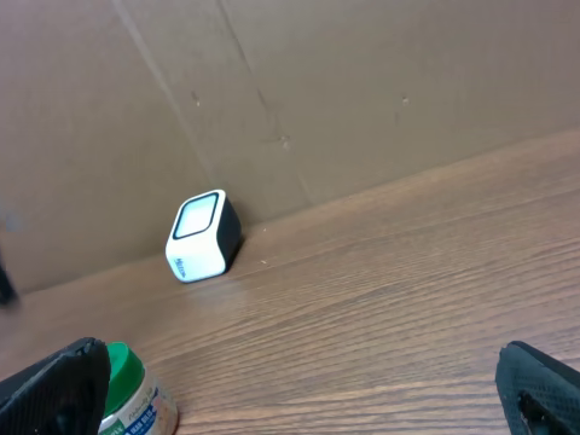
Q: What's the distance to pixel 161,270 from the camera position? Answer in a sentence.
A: Looking through the camera, pixel 161,270 is about 69.1 cm away.
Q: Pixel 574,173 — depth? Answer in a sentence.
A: The distance from the camera to pixel 574,173 is 42.5 cm.
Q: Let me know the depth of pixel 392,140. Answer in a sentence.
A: Pixel 392,140 sits 58.2 cm from the camera.
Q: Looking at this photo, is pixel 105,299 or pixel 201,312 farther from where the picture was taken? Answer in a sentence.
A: When pixel 105,299 and pixel 201,312 are compared by camera distance, the farther is pixel 105,299.
